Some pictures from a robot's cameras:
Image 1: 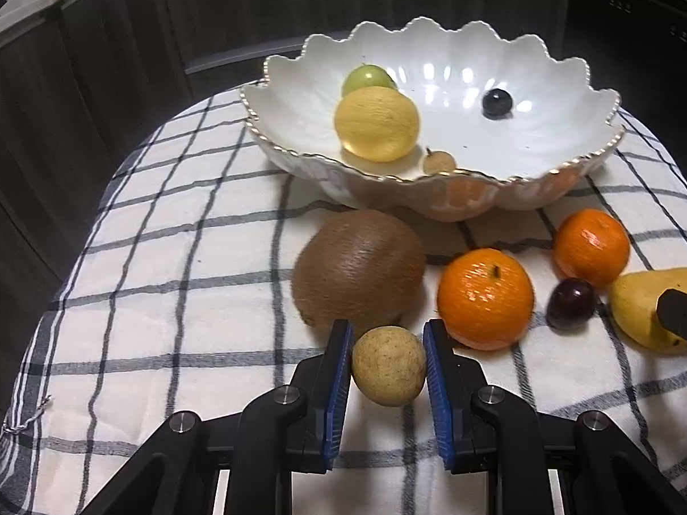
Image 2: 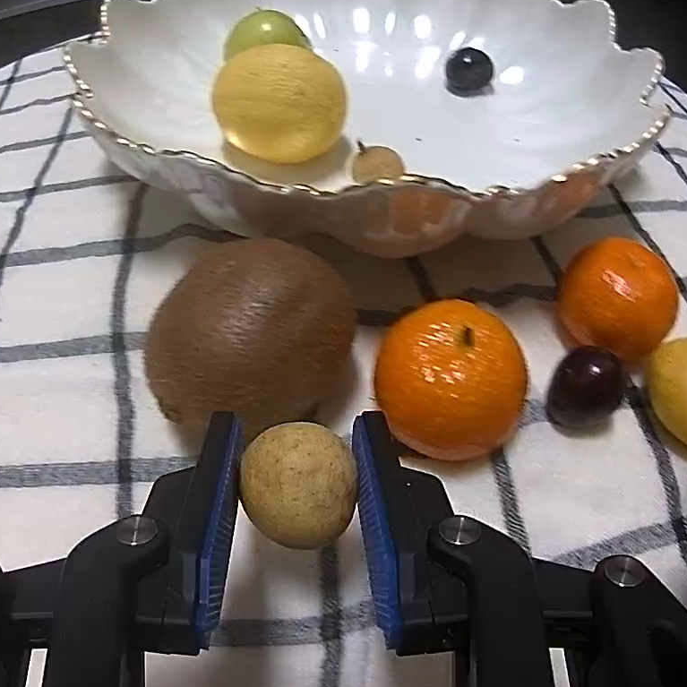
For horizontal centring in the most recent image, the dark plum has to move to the left.
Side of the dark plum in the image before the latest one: right.
